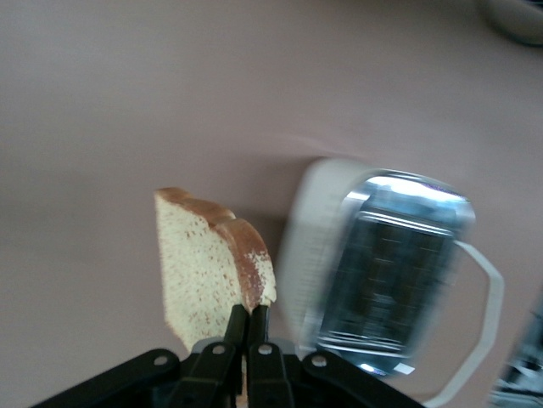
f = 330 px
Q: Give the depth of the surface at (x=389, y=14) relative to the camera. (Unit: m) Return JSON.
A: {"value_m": 0.477}
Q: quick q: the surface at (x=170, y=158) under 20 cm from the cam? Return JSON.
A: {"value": false}
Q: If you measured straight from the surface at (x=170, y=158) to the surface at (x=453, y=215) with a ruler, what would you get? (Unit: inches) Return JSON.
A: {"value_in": 14.5}
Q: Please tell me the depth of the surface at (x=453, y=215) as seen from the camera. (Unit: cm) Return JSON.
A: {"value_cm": 36.6}
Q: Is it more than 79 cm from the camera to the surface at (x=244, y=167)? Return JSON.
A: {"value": false}
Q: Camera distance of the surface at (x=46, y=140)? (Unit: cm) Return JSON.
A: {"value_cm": 42.8}
